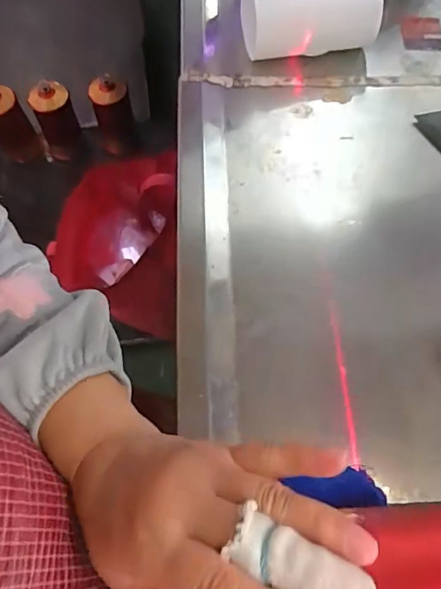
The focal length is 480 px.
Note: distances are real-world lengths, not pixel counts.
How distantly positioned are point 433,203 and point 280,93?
0.629 feet

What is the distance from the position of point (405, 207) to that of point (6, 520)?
44.3 centimetres

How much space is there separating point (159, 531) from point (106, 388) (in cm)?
10.7

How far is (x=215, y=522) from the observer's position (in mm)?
203

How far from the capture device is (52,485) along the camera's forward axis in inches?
10.17

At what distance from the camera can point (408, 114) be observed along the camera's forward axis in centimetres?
49.2

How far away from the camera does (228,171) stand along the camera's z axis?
1.506 ft

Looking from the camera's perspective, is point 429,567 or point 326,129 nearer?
point 429,567

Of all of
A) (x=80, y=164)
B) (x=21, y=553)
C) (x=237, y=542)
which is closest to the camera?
(x=237, y=542)

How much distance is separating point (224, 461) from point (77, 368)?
0.366 feet

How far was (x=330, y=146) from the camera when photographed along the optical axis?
0.472m

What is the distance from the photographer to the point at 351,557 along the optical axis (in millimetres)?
192

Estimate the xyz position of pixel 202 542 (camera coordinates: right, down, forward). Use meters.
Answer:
(-0.008, 0.103, 0.197)

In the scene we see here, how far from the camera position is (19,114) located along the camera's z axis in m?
1.185

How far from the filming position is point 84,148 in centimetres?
122.5

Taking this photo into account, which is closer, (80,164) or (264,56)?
(264,56)

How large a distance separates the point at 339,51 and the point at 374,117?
0.096m

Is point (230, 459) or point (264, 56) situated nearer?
point (230, 459)

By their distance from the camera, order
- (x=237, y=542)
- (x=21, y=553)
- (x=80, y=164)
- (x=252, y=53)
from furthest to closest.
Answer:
1. (x=80, y=164)
2. (x=252, y=53)
3. (x=21, y=553)
4. (x=237, y=542)

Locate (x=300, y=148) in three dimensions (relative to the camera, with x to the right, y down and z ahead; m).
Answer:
(0.076, -0.138, 0.468)

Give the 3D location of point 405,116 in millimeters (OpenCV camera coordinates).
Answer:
(184, -176, 491)

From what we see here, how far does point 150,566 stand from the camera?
194mm

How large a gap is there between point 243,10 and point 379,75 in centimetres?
15.4
